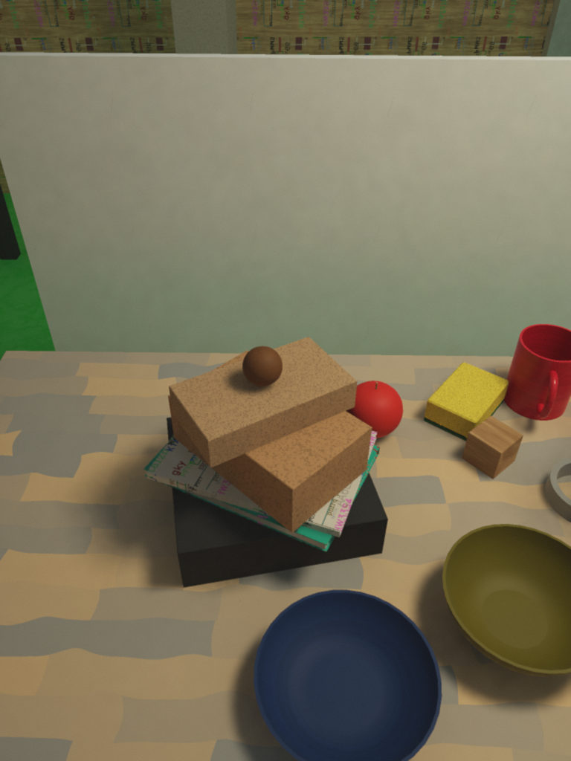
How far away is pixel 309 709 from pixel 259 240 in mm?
731

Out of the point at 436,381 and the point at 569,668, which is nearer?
the point at 569,668

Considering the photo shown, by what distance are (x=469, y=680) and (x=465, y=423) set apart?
1.064 feet

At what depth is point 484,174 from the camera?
97.6 centimetres

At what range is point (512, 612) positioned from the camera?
629mm

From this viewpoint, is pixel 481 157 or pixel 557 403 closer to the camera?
pixel 557 403

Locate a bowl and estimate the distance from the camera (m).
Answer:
[347,680], 0.576 m

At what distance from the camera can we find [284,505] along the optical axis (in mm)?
591

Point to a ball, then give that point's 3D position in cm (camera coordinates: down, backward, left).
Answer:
(262, 366), at (-1.4, -59.4, 2.2)

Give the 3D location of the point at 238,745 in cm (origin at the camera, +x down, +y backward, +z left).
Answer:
(31.5, -53.7, 4.1)

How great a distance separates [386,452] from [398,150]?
473 mm

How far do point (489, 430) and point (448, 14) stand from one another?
9.395 feet

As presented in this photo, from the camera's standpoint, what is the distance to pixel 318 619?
60.7cm

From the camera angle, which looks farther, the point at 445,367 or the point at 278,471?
the point at 445,367

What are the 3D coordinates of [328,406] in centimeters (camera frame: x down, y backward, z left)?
(2.7, -62.8, -4.4)

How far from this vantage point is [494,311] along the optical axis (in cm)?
113.8

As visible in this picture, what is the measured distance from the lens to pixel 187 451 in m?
0.691

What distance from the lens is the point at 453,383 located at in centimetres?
85.4

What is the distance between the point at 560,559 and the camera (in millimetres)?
640
